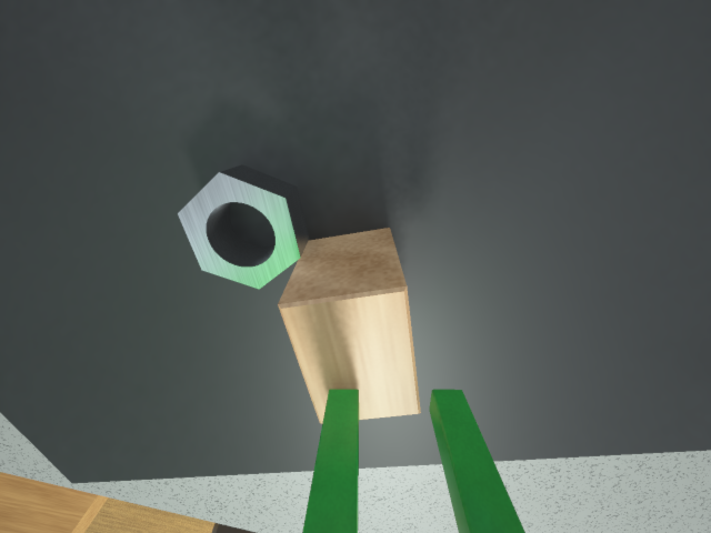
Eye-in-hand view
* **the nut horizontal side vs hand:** left
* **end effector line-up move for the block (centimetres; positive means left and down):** [1.3, -3.0]
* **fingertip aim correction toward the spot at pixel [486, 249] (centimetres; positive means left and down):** [-4.3, -3.3]
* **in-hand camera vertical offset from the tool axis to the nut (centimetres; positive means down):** -3.9
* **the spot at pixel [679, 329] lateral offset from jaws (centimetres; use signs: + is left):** -14.8
